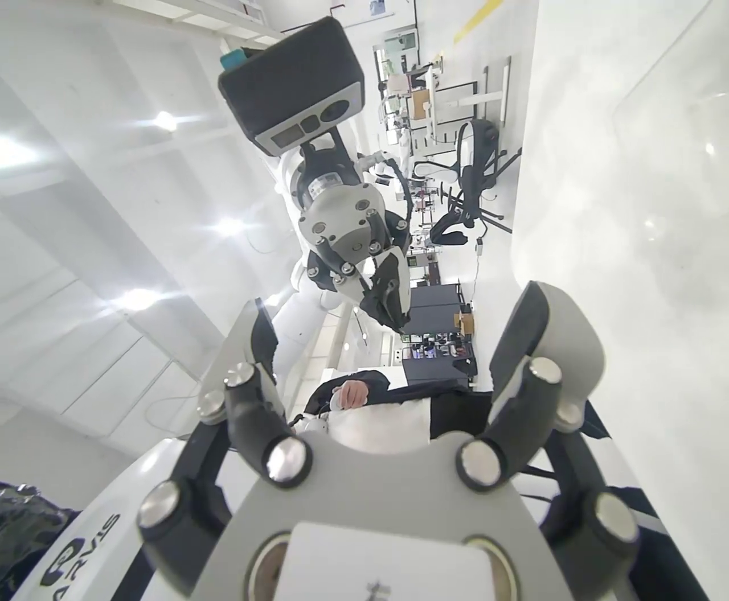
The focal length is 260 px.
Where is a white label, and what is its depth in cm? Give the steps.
Position in the image: (330, 562)
Opposite edges: (284, 561), (489, 561)
Size in pixels = 489 − 284 = 205 px
Physical size ≈ 3.6 cm
Distance = focal length × physical size / size in pixels = 260 × 3.6 / 205 = 4.6 cm
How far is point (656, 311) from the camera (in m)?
0.19
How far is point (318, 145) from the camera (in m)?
0.20
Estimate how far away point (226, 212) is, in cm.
471.7
